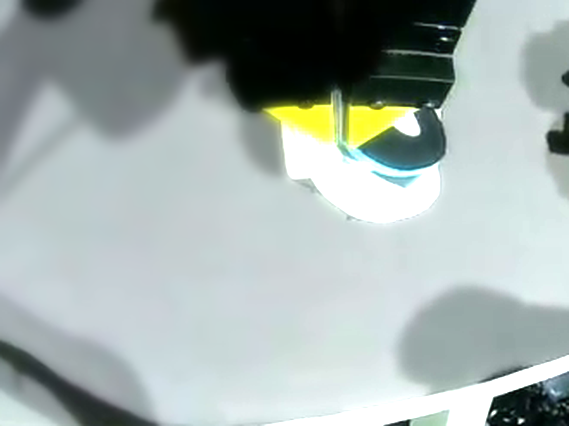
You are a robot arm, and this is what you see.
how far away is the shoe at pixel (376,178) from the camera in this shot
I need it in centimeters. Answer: 15.2 centimeters
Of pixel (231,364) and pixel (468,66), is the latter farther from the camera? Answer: Nope
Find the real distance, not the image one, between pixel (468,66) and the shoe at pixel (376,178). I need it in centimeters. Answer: 17.9 centimeters
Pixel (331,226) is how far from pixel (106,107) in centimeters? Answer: 20.6 centimeters
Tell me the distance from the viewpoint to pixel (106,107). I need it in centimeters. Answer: 25.4 centimeters
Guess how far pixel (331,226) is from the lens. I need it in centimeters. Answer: 29.2 centimeters
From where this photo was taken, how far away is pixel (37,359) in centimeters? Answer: 32.6 centimeters
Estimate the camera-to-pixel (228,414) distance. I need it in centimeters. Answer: 35.9 centimeters
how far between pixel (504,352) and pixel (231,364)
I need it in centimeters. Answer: 31.3 centimeters
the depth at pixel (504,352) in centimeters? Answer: 34.9 centimeters
